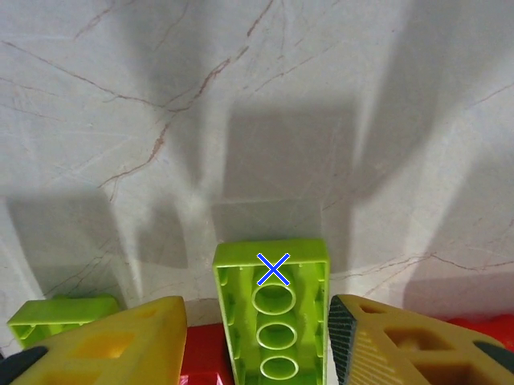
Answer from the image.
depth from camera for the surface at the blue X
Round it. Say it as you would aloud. four inches
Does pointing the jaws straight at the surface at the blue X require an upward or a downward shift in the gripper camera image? up
